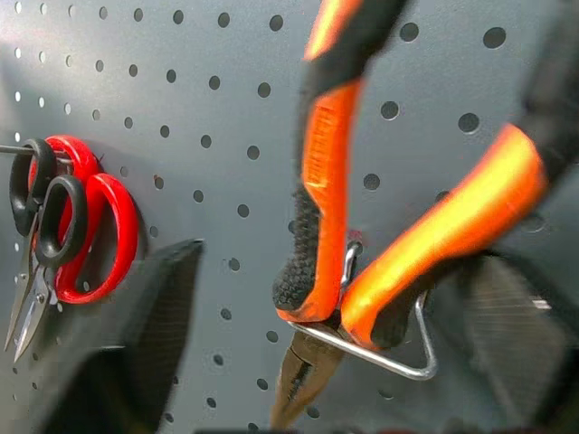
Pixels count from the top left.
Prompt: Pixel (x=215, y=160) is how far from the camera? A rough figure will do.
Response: Pixel (x=215, y=160) is at a depth of 0.15 meters.

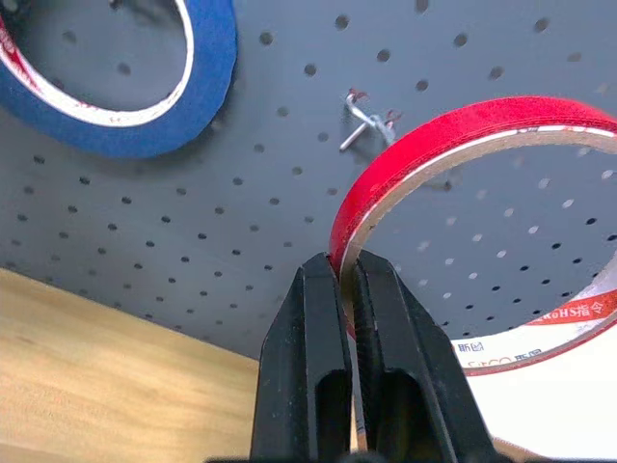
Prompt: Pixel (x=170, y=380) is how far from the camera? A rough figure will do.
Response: Pixel (x=170, y=380) is at a depth of 0.28 meters.

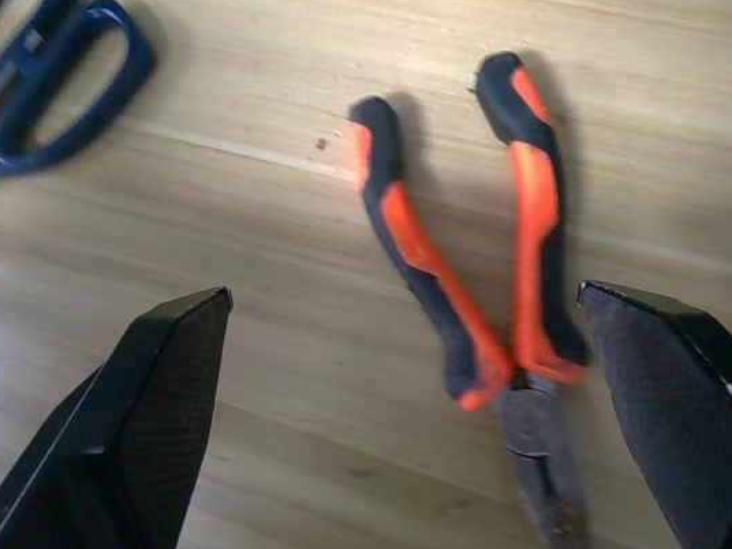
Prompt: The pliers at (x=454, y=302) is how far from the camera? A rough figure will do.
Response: The pliers at (x=454, y=302) is at a depth of 0.15 meters.

